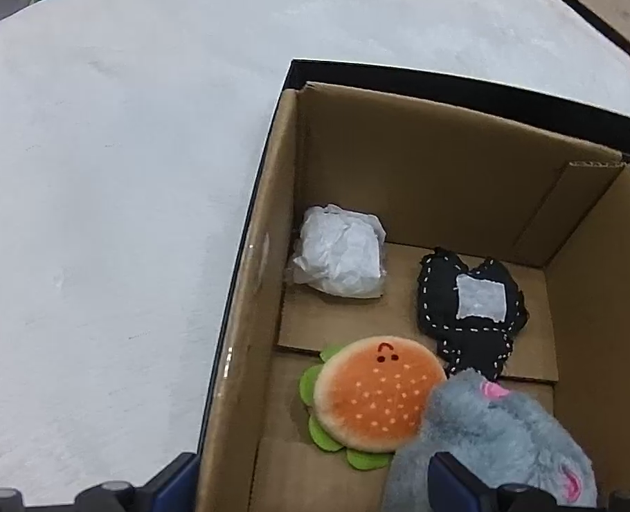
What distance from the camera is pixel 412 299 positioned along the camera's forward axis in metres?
0.25

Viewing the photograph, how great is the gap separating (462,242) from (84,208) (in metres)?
0.23

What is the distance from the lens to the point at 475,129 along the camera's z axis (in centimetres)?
20.3

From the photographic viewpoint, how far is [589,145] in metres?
0.20

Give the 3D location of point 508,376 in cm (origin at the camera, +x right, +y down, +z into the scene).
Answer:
(9.3, 5.6, 23.0)

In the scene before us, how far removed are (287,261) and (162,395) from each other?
0.290 feet

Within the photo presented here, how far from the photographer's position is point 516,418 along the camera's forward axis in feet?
0.51

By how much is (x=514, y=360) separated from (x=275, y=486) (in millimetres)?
128

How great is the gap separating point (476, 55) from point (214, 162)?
23.8 cm

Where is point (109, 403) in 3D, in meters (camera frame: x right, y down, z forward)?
(-0.102, 0.070, 0.232)

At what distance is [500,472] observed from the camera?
0.14m

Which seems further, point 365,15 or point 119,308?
point 365,15

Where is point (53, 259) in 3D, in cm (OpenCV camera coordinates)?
(-15.7, -0.3, 28.3)

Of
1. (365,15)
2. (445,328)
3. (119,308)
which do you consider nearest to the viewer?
(445,328)

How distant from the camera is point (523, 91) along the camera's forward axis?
1.025 feet

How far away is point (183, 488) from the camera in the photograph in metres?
0.11

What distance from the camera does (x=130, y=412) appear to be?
229 millimetres

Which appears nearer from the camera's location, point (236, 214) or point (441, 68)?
point (236, 214)

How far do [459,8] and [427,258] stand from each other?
31.7 centimetres

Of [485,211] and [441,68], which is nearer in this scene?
[485,211]

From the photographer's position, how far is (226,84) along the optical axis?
37.2 centimetres

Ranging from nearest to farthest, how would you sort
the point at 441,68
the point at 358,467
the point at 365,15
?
the point at 358,467 → the point at 441,68 → the point at 365,15

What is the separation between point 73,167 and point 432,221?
0.24 metres
